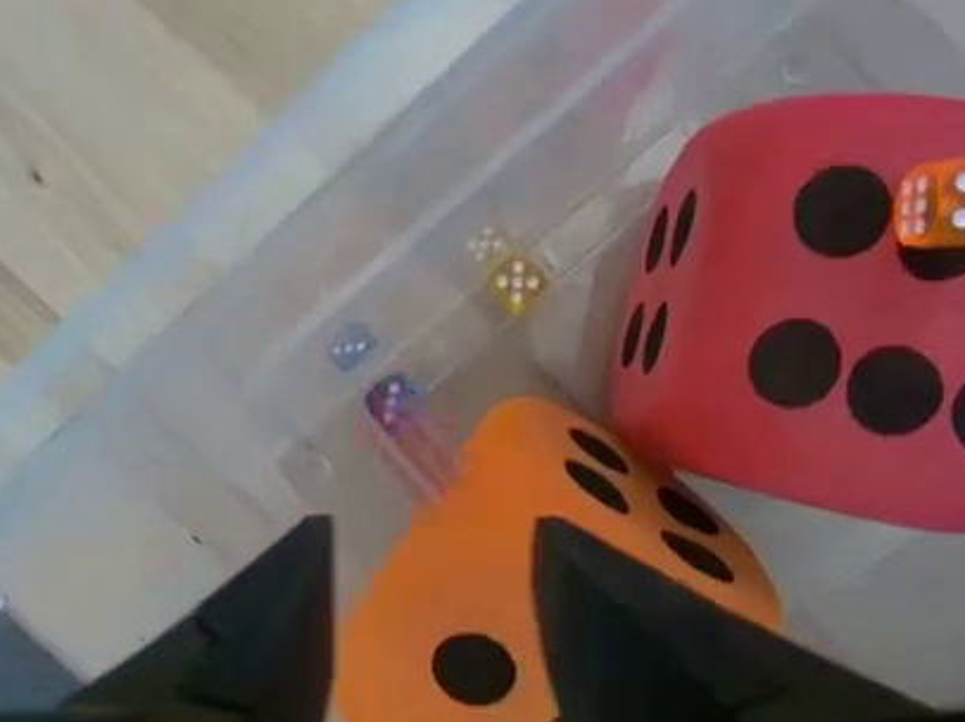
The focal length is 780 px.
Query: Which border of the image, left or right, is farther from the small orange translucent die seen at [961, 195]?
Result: left
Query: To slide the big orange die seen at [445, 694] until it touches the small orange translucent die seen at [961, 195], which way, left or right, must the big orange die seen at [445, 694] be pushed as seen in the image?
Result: right
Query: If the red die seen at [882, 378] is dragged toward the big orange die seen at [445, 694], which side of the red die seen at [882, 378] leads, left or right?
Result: left
